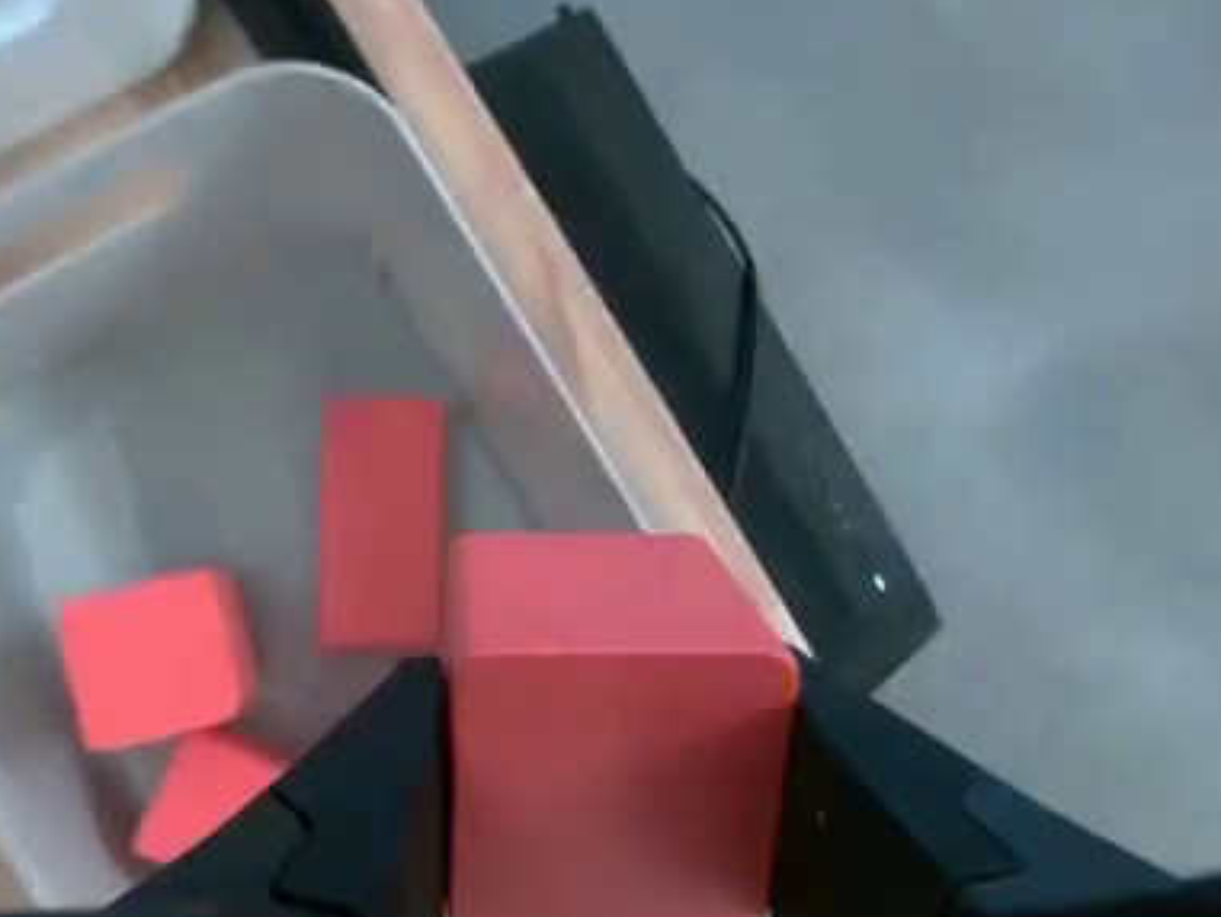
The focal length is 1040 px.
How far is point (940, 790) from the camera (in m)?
0.073
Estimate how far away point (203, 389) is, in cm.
26.4
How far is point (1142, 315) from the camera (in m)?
1.210
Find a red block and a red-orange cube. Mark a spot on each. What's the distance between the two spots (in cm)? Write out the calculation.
Red block: pixel (620, 665), depth: about 8.6 cm
Red-orange cube: pixel (158, 649), depth: about 20.0 cm
Difference across the image: about 7.6 cm
Depth difference = 20.0 - 8.6 = 11.4 cm
Distance = sqrt(difference across the image^2 + depth difference^2) = sqrt(7.6^2 + 11.4^2) = 13.7 cm
